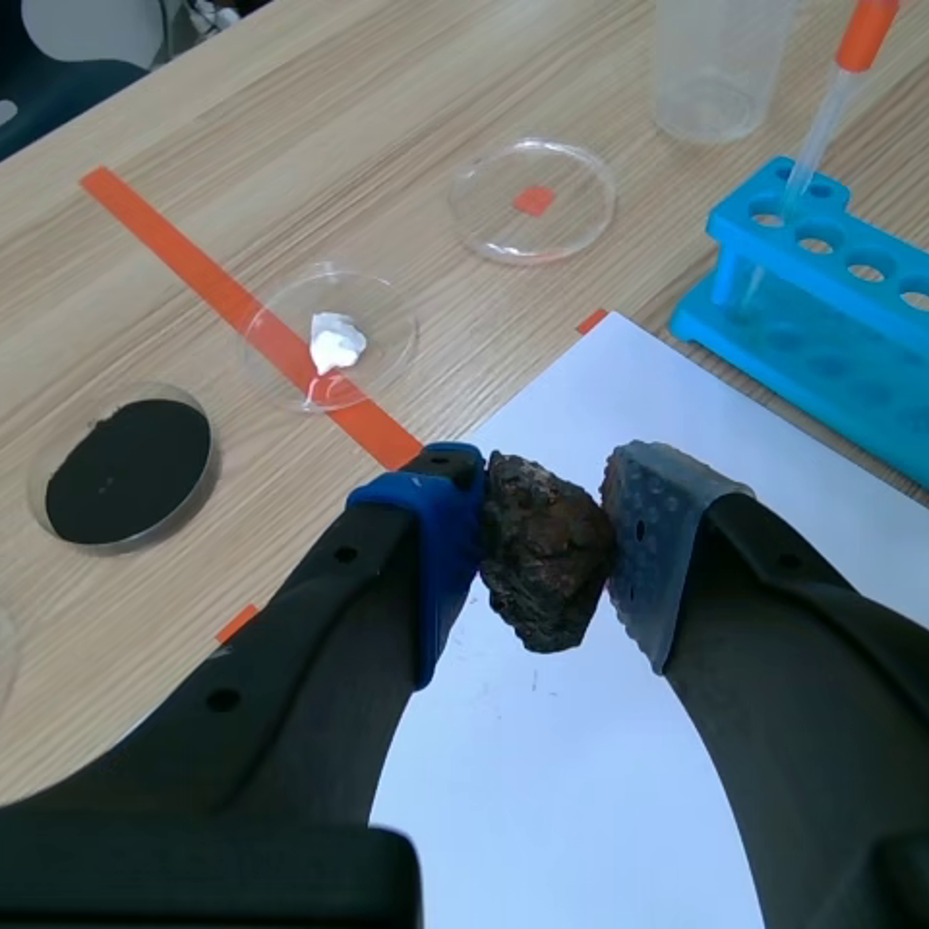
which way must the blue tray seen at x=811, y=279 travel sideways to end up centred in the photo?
left

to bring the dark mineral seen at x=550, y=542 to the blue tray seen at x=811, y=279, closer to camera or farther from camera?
farther

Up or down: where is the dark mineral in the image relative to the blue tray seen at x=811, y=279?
down

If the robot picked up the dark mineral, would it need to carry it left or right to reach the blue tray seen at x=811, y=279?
right

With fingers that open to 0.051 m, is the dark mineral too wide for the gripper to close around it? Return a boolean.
false

